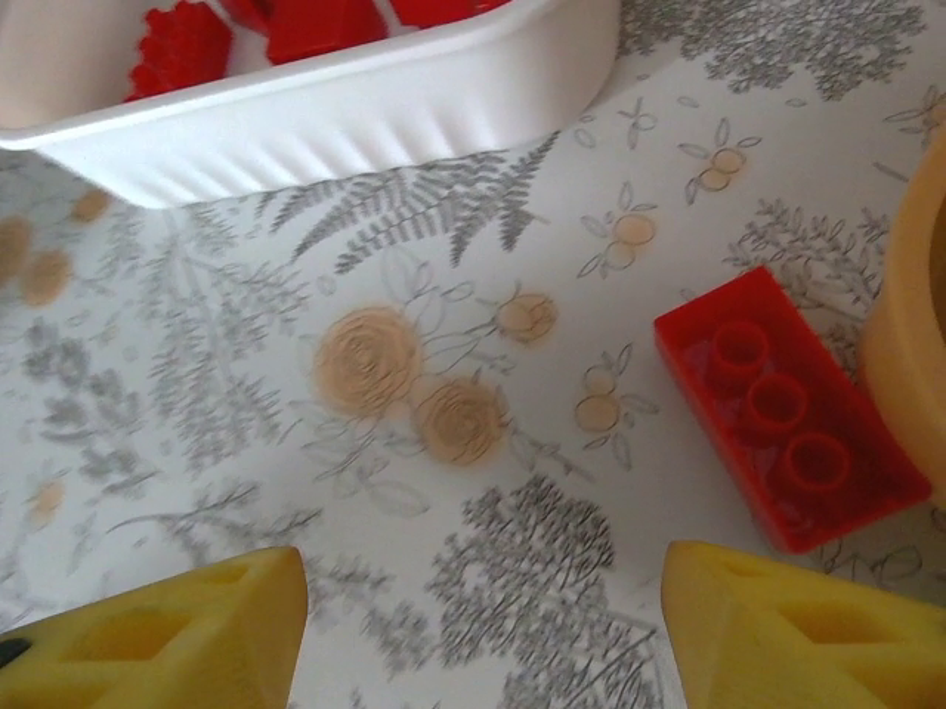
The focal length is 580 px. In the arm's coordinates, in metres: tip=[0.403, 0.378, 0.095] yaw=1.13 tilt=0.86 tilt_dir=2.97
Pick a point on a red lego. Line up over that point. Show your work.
Red lego: at (816, 464)
Spot straight below the gripper: (560, 578)
Offset right in the image ≈ 0.064 m
Offset up in the image ≈ 0.024 m
Image right, in the arm's axes = (cos(yaw), sin(yaw)) = (cos(1.13), sin(1.13)) = (0.427, 0.904)
Image up, in the arm's axes = (-sin(yaw), cos(yaw)) = (-0.904, 0.427)
Move = offset right × image right + offset up × image up = 0.064 × (0.427, 0.904) + 0.024 × (-0.904, 0.427) = (0.006, 0.068) m
New position = tip + move = (0.403, 0.378) + (0.006, 0.068) = (0.409, 0.446) m
Distance to move = √(0.006² + 0.068²) = 0.068 m
Lined up before moving (within 0.02 m)? 0.068 ≥ 0.02, so no
